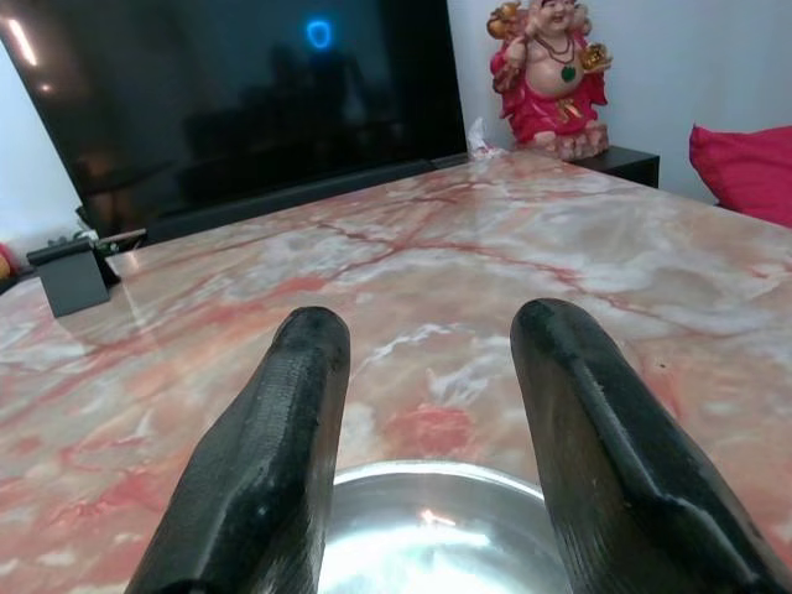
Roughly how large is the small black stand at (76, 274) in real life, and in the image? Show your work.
True size ~ 8.1 cm
Endpoints: (62, 244), (91, 306)
Size in pixels = sqrt((91 - 62)**2 + (306 - 244)**2) = 68 px
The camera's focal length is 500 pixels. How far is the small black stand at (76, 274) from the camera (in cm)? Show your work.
Depth = focal length * true size / size in pixels = 500 * 8.1 / 68 = 59.6 cm
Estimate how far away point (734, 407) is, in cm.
25.4
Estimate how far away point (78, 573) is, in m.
0.246
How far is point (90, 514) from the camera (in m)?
0.281
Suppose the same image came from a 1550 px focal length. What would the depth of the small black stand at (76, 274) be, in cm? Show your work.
Depth = focal length * true size / size in pixels = 1550 * 8.1 / 68 = 184.6 cm
